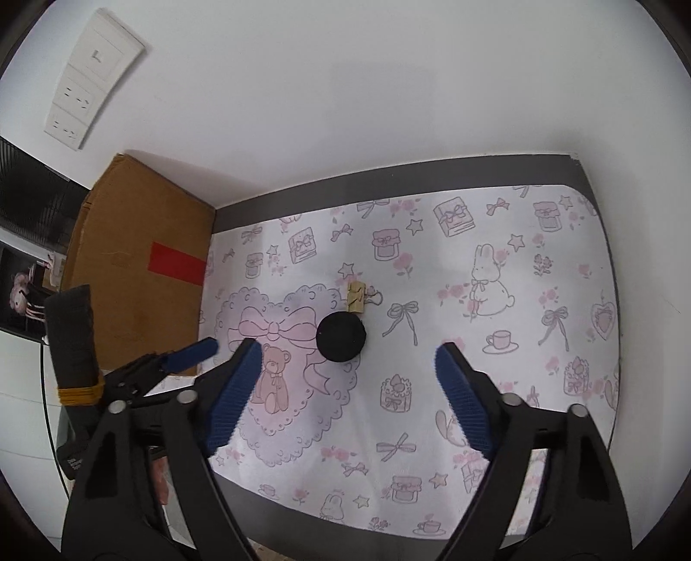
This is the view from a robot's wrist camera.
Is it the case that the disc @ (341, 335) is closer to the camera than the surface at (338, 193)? yes
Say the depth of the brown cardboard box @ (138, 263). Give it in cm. 28.2 cm
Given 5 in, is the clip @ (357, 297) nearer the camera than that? no
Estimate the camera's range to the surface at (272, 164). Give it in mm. 327 mm
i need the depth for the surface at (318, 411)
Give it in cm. 26.9 cm
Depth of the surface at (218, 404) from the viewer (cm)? 7.0 cm
